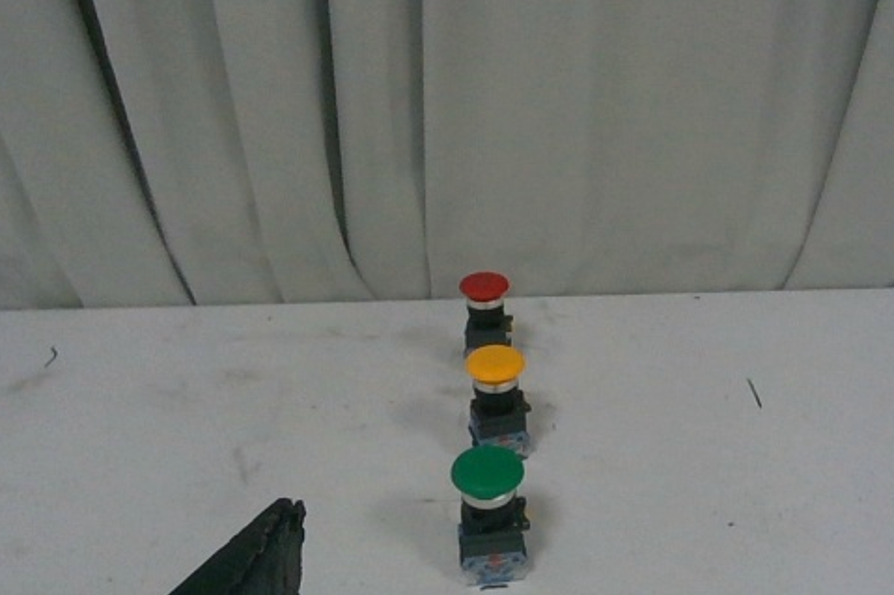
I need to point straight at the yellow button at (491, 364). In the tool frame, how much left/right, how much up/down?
2.4 centimeters left and 17.9 centimeters down.
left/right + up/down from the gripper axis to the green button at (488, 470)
2.4 centimeters left and 19.7 centimeters down.
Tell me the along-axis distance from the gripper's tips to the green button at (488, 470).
23.8 centimeters.
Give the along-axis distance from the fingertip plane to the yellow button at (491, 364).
31.8 centimeters.
